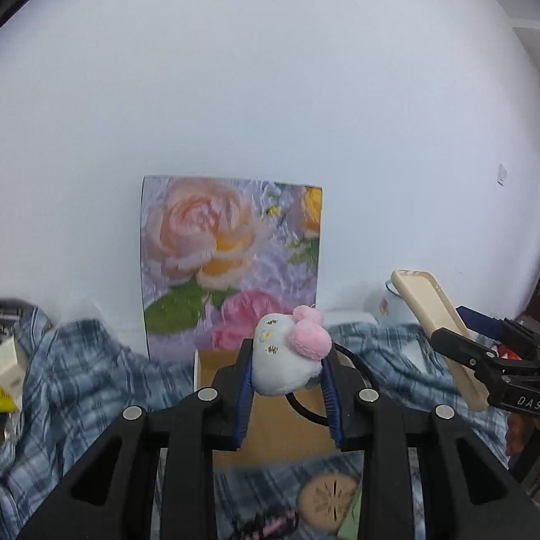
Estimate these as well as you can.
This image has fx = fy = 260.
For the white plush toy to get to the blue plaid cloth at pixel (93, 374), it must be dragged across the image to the left.
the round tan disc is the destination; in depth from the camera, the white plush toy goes farther
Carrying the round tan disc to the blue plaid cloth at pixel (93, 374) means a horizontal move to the left in the frame.
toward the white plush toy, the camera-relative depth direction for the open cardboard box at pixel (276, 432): closer
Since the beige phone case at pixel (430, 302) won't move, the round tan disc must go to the right in the image to meet it.
